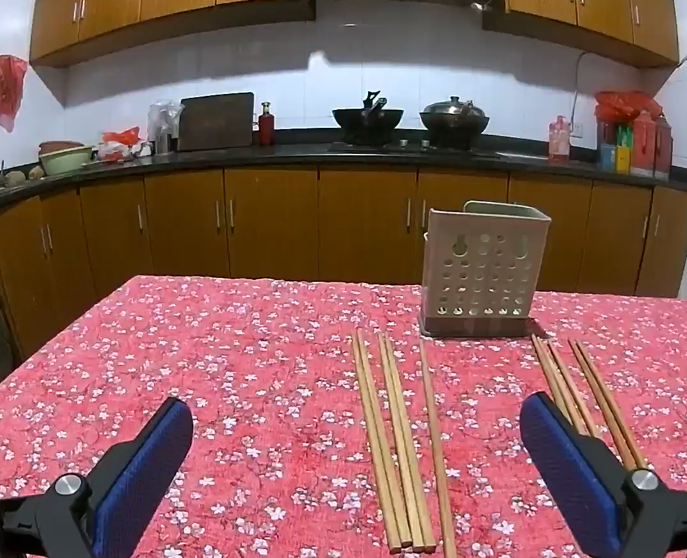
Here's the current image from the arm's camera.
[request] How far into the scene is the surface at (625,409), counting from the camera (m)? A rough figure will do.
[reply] 0.29 m.
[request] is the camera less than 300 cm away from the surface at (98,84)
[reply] Yes.
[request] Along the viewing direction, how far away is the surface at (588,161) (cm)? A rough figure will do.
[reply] 192 cm.
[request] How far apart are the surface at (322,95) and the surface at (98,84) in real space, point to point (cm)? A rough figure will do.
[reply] 143 cm.
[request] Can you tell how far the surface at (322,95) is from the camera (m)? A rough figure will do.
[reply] 1.90 m.
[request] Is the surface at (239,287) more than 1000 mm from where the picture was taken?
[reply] No.
